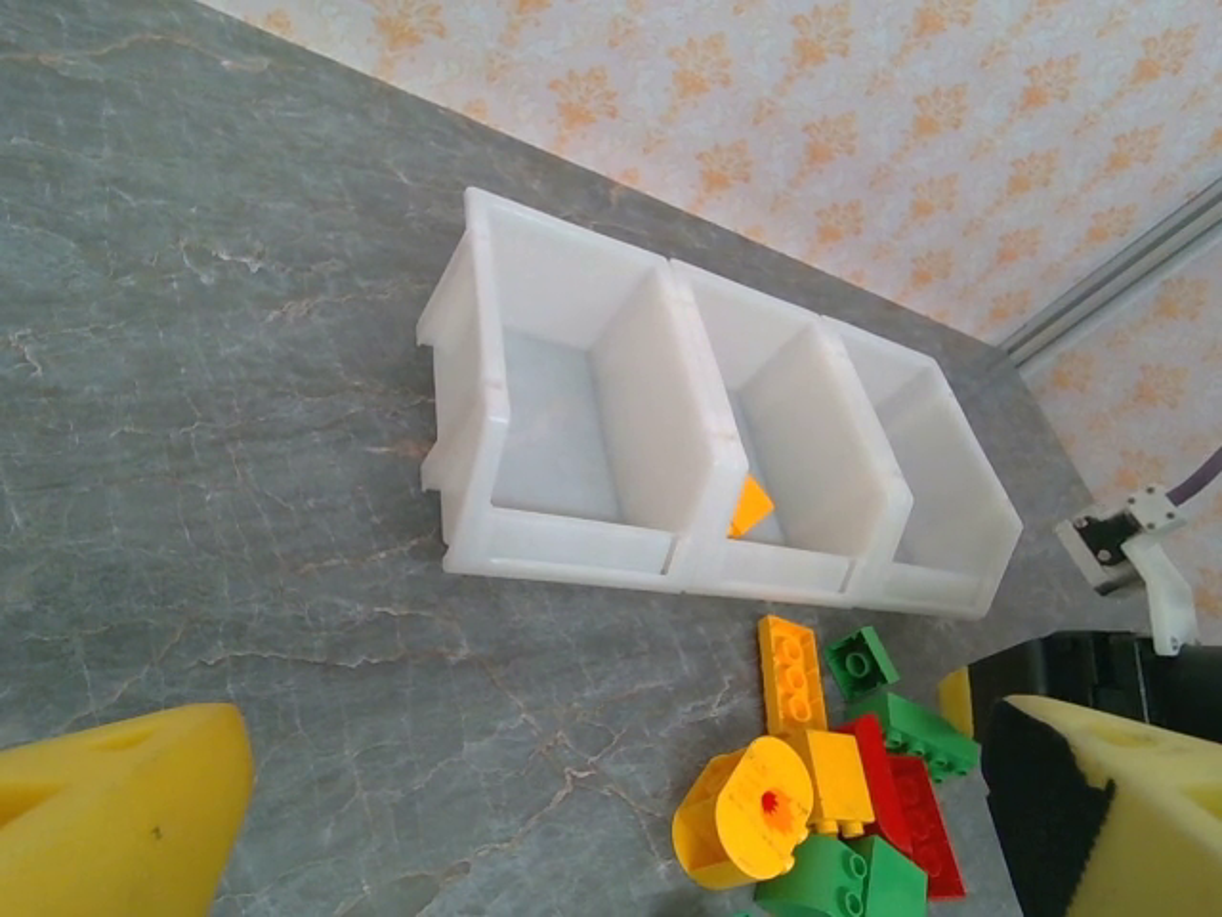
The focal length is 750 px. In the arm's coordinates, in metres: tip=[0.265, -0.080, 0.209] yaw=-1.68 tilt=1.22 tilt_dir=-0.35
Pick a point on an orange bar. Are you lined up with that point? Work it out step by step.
Orange bar: at (791, 669)
Where the gripper would land, going straight down: below the image
Gap right in the image: about 0.224 m
Gap up in the image: about 0.133 m
Image right, in the arm's axes = (cos(yaw), sin(yaw)) = (cos(-1.68), sin(-1.68)) = (-0.109, -0.994)
Image up, in the arm's axes = (-sin(yaw), cos(yaw)) = (0.994, -0.109)
Move = gap right * image right + gap up * image up = 0.224 * (-0.109, -0.994) + 0.133 * (0.994, -0.109) = (0.108, -0.237) m
Target = tip + move = (0.265, -0.080) + (0.108, -0.237) = (0.373, -0.317) m
Distance to move = sqrt(0.108^2 + (-0.237)^2) = 0.260 m
Lined up (within 0.02 m)? 0.260 >= 0.02, so no
